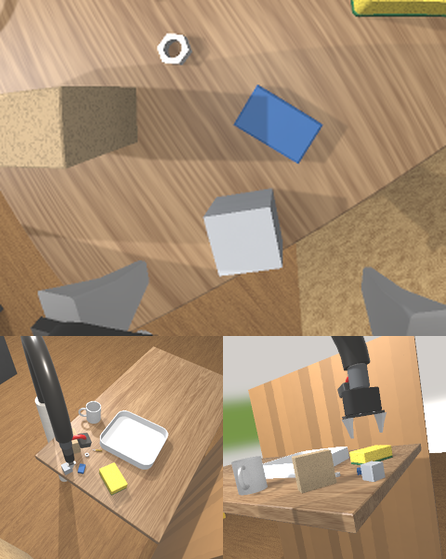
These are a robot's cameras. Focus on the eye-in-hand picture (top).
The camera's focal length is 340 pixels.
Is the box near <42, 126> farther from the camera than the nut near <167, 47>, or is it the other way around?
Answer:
the nut
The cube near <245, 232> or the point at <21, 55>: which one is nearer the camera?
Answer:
the cube near <245, 232>
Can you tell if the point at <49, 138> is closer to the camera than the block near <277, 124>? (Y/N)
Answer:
Y
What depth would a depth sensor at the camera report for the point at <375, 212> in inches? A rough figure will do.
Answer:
approximately 34 inches
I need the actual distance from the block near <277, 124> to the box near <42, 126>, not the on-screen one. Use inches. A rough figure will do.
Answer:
approximately 4 inches
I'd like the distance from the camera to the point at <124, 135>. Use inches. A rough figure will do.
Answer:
approximately 7 inches
